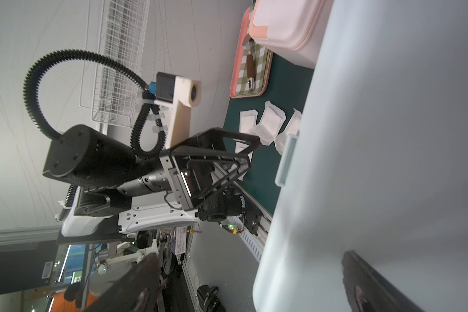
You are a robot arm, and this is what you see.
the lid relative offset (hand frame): 57 mm right, 146 mm up, 302 mm forward
